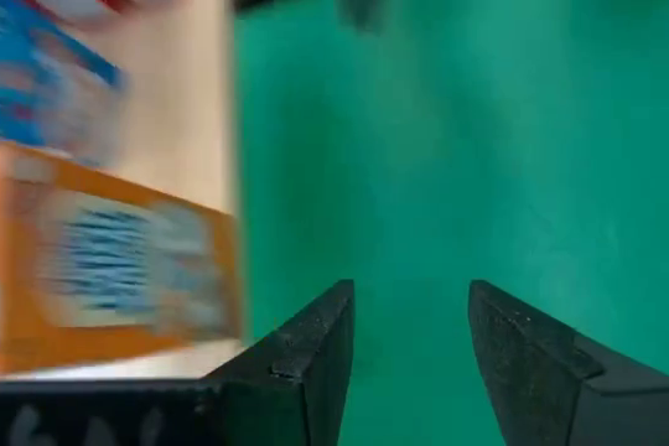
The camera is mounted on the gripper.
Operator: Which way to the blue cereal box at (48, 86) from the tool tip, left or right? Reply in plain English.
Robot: That's left.
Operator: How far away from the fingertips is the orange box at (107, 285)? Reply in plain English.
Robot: The gap is 122 mm.
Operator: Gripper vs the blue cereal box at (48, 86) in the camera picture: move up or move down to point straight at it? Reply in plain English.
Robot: Up, in the camera frame.
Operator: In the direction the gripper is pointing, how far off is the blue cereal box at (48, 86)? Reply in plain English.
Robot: 142 mm more.
